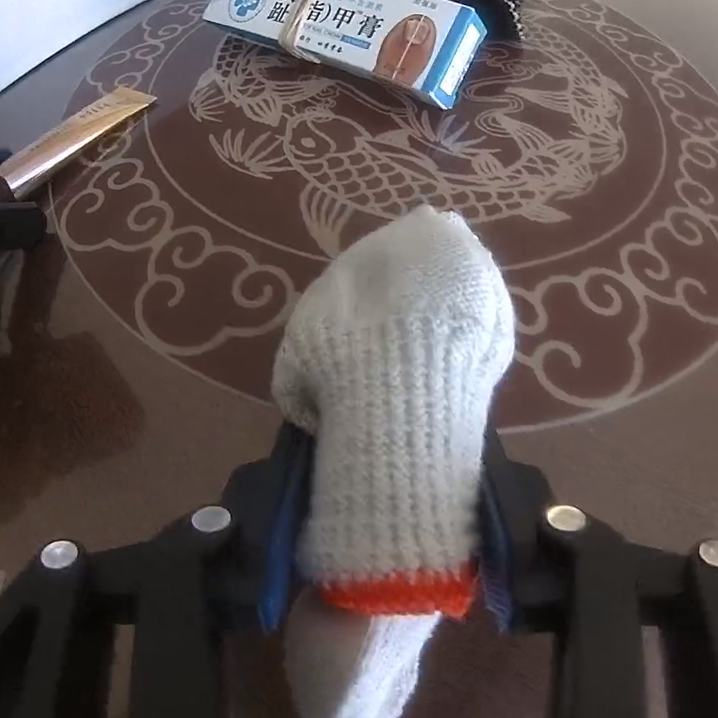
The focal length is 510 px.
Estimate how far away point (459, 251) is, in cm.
11.5
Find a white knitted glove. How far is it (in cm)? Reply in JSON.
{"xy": [396, 351], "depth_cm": 10.0}
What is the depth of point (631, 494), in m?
0.119
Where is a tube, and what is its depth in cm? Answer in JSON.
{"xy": [43, 156], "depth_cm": 18.1}
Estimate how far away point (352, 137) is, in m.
0.197
